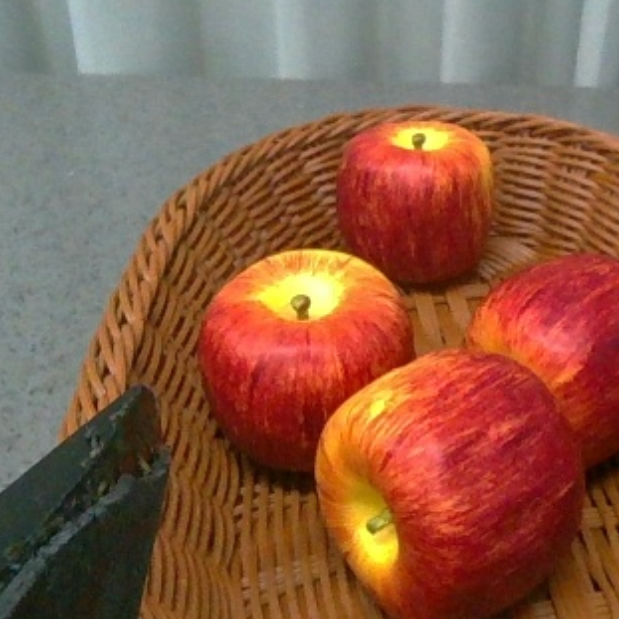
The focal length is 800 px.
After the wrist spins the camera 180 degrees about its viewing axis, where does the plain red apple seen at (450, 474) appear, right or left? -> Left
Someone sharing the camera's viewpoint is told to glance toward the plain red apple. With 12 o'clock straight ahead, should they glance nearer 9 o'clock or 3 o'clock? -> 3 o'clock
